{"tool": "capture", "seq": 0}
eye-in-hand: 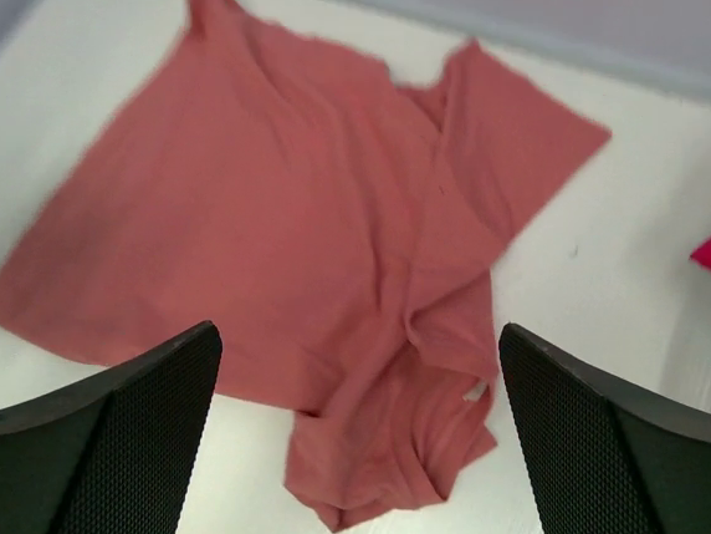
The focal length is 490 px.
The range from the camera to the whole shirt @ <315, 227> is 19.7 inches.
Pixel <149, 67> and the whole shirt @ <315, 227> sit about 13.1 inches from each other.
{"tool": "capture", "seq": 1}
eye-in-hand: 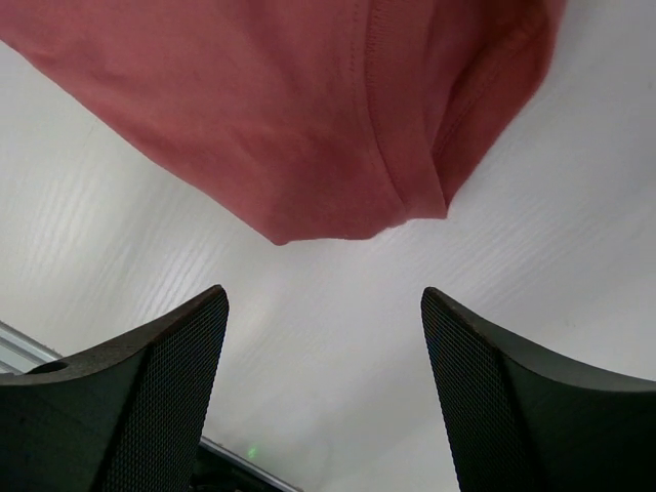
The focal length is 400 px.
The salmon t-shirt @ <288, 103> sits 6.0 inches from the camera.
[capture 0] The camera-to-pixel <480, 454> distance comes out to 16.1 inches.
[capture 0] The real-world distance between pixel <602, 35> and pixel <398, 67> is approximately 8.5 inches.
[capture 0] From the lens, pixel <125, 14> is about 26.3 inches away.
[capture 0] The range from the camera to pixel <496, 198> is 19.0 inches.
